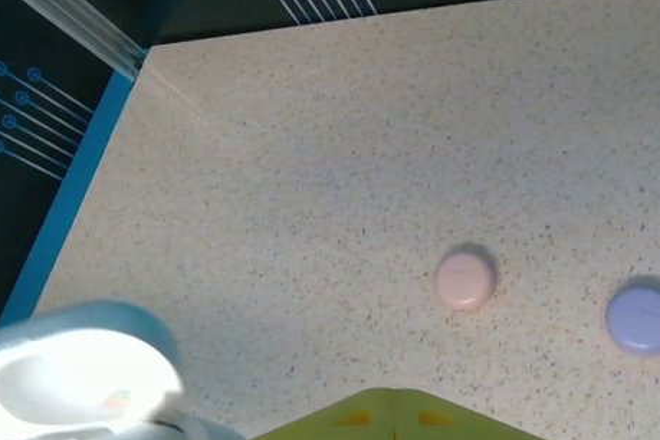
> Sorting detections by x ascending, would the purple case at (643, 318) come after or before an object sitting exactly at the image centre?
after
> Which side of centre, left or right, is the only one the closed pink case at (465, 279) is present in?
right
> In standard image coordinates, is the x value of the purple case at (643, 318) less than half the image width?
no
